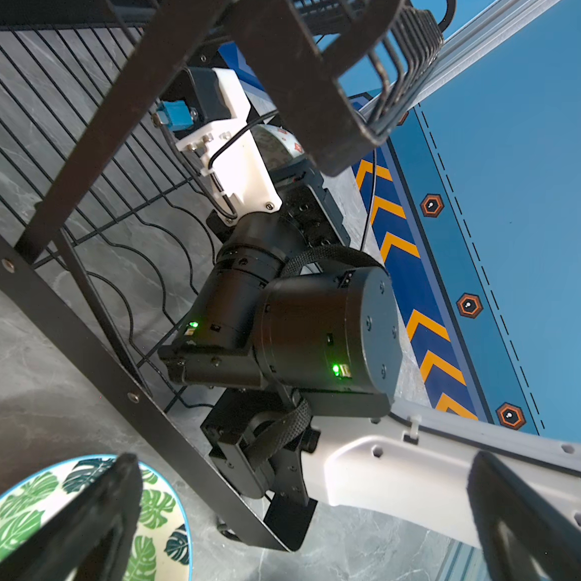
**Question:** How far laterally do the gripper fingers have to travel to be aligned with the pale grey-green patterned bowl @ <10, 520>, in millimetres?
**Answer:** 151 millimetres to the left, approximately.

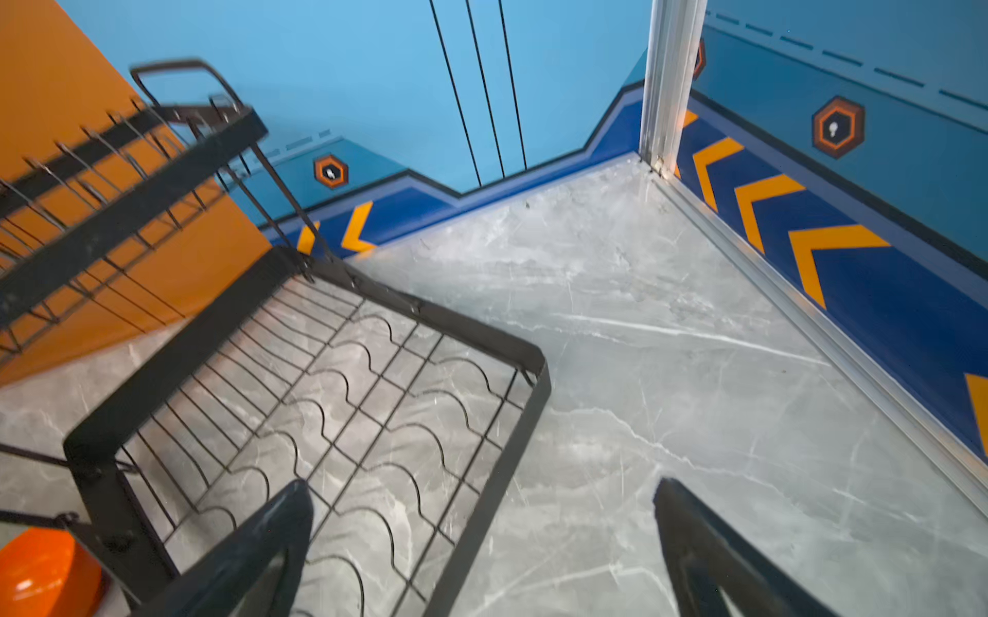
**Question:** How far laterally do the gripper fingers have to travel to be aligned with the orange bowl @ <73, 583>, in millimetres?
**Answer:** 332 millimetres to the left, approximately.

